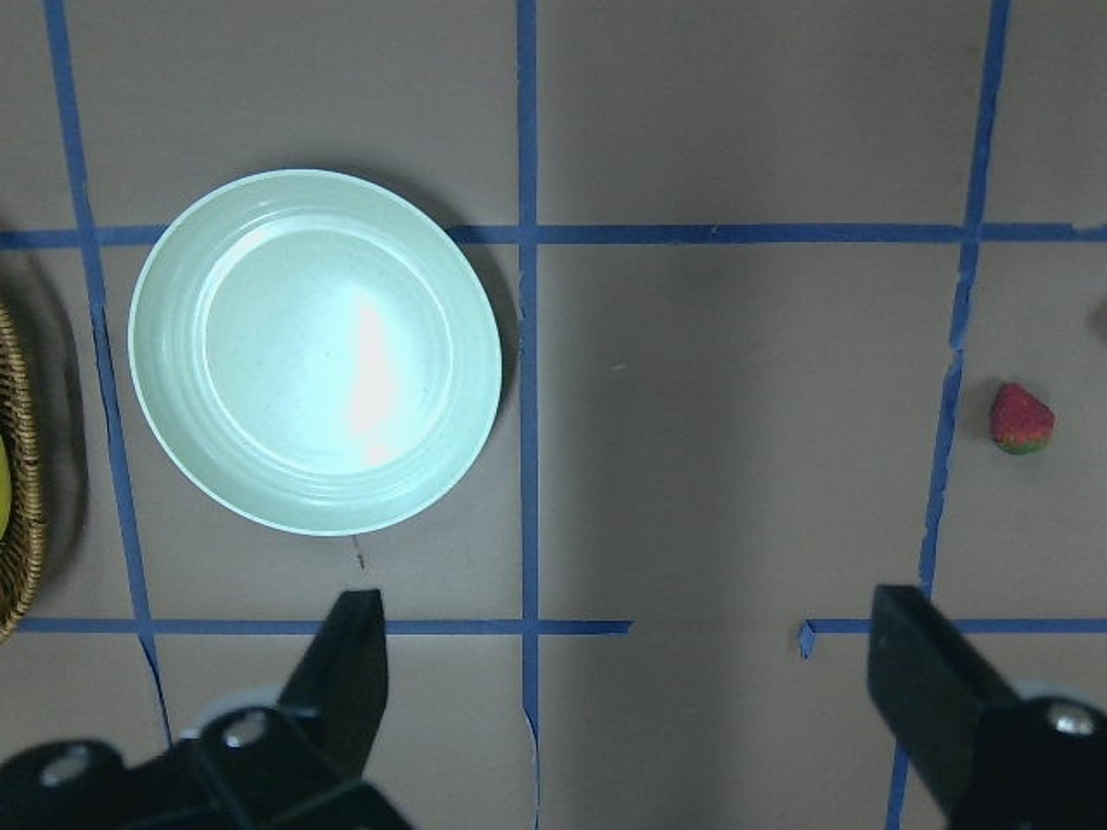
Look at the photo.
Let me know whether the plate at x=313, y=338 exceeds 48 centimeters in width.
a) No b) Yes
a
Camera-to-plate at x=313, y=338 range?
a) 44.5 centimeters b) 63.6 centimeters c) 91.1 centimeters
a
